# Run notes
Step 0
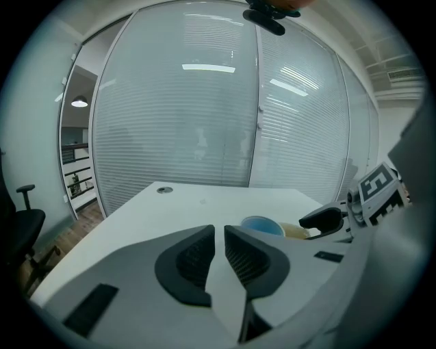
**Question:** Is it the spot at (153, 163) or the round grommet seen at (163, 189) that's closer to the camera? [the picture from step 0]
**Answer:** the round grommet seen at (163, 189)

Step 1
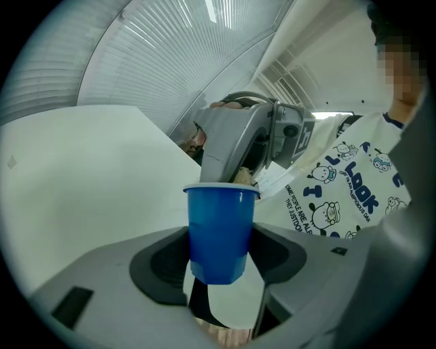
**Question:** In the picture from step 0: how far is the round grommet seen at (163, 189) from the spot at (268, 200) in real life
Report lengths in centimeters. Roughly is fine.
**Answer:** 43 cm

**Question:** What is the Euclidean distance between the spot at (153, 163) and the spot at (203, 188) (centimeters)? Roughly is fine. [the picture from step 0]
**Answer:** 31 cm

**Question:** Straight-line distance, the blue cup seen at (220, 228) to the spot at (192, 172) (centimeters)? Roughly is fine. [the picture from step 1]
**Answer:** 37 cm

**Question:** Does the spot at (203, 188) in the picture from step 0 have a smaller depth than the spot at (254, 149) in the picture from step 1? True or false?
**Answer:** false

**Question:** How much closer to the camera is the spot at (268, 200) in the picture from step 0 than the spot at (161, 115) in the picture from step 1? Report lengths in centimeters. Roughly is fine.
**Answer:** 33 cm

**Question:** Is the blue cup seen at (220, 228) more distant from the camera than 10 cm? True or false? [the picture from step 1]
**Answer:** false

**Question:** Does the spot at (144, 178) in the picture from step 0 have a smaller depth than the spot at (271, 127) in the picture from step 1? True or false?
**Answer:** false

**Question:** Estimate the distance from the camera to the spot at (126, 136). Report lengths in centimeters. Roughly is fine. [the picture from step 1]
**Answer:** 26 cm

